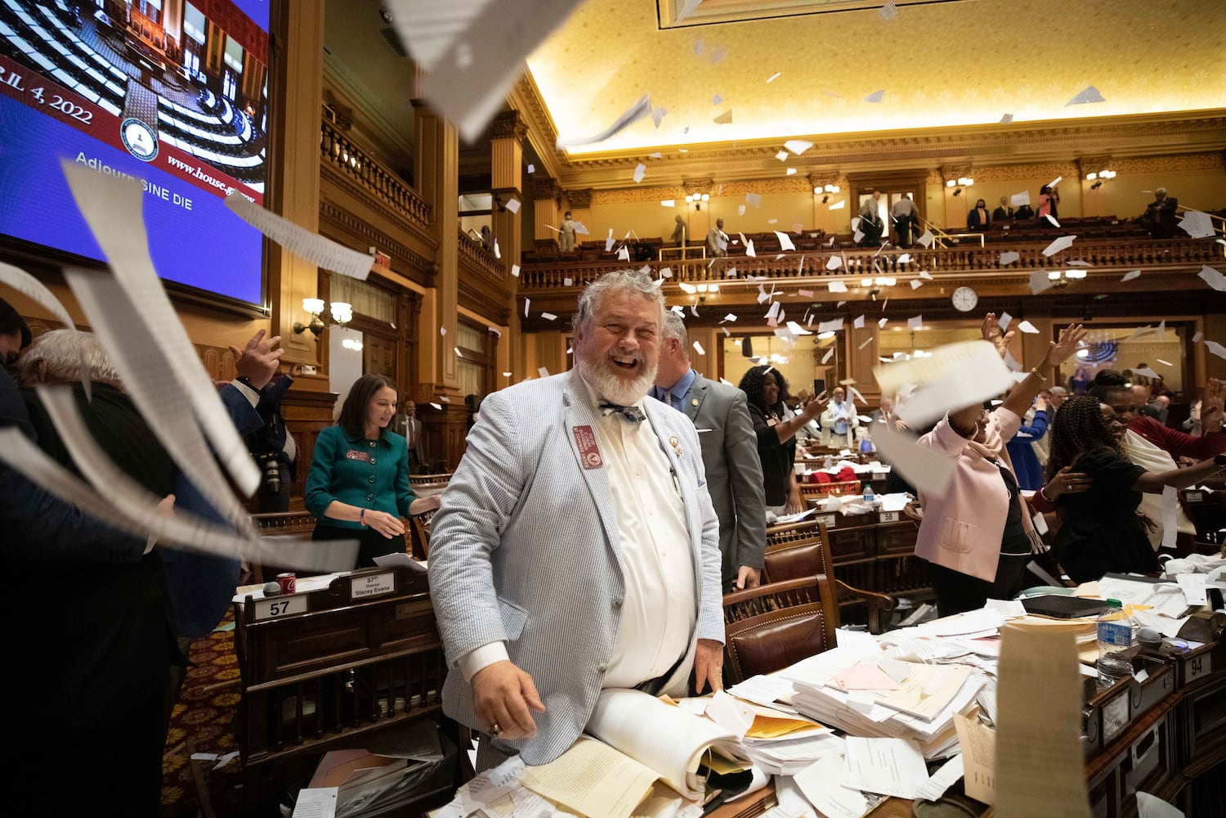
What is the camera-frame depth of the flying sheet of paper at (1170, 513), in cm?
247.3
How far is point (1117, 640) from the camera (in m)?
1.409
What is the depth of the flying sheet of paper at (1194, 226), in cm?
215.6
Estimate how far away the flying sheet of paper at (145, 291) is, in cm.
25.7
